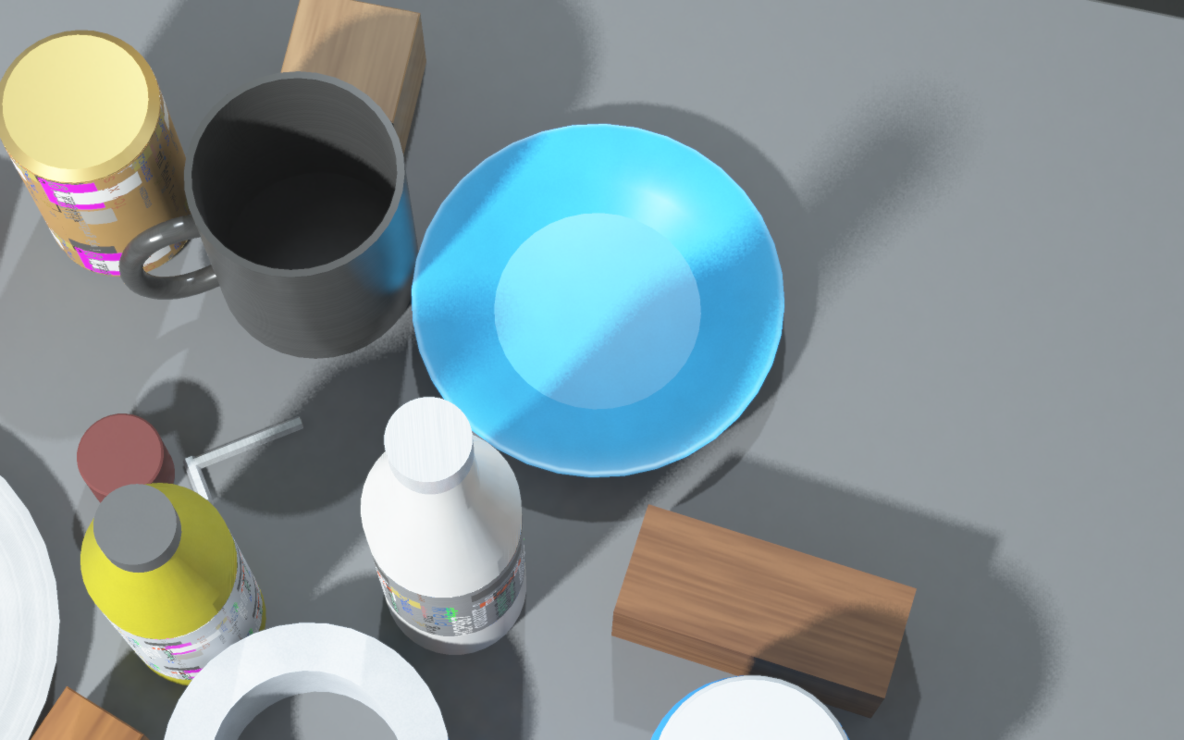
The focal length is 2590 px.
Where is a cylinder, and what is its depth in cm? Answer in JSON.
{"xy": [122, 455], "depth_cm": 108.1}
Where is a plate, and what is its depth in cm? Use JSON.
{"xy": [598, 300], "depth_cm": 113.5}
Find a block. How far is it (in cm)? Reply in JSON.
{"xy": [762, 610], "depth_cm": 104.9}
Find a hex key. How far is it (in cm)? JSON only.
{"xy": [233, 450], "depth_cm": 111.2}
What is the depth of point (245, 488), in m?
1.113
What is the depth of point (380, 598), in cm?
109.9
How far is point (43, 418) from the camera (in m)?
1.121
